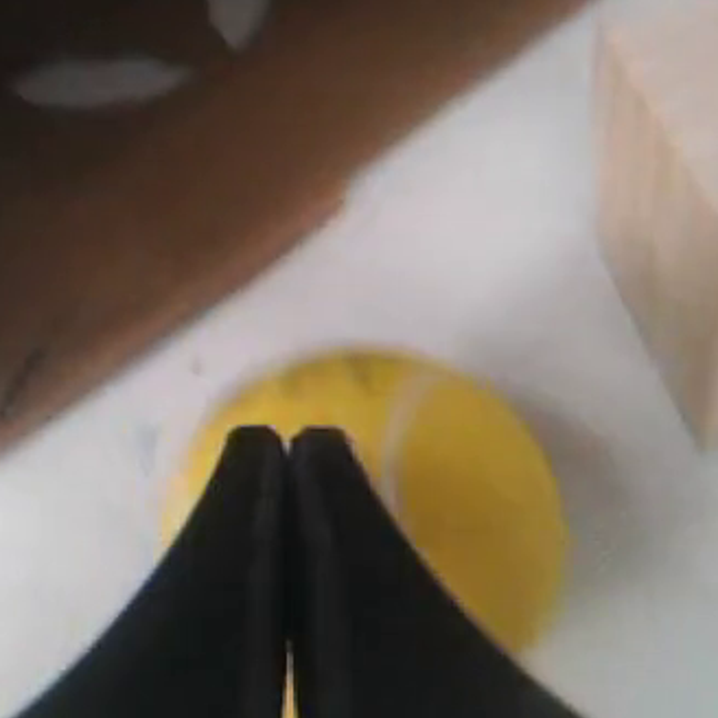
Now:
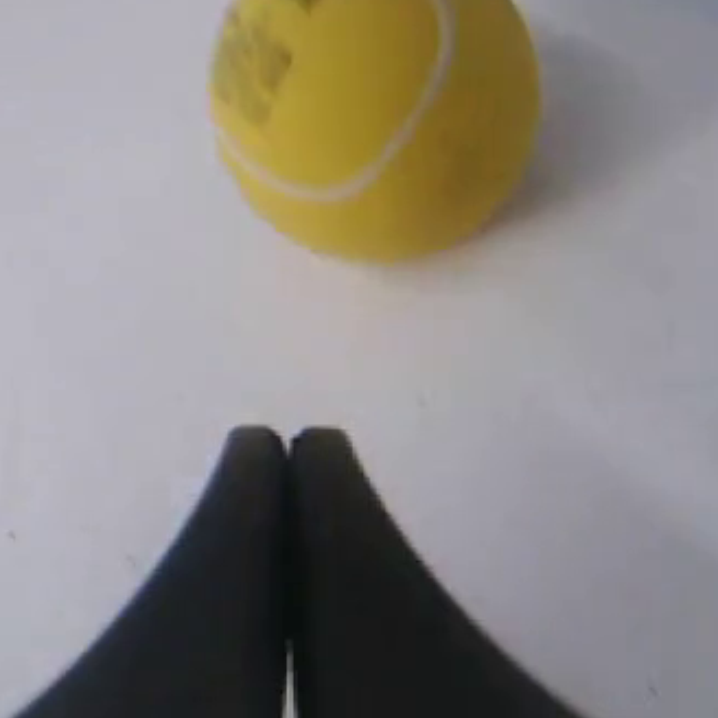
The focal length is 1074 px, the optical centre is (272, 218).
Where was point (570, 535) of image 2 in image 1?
out of view
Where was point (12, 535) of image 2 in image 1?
out of view
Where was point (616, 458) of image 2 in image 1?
out of view
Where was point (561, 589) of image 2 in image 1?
out of view
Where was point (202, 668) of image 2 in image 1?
on the gripper
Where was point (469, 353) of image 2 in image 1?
out of view
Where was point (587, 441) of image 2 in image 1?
out of view
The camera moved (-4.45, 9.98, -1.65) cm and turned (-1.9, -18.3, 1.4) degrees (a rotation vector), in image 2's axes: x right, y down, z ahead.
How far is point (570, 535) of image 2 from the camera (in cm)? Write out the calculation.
Match in image 1: out of view, so can't triangulate
Estimated depth ≈ 15.9 cm
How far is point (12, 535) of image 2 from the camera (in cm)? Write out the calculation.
Match in image 1: out of view, so can't triangulate
Estimated depth ≈ 20.9 cm
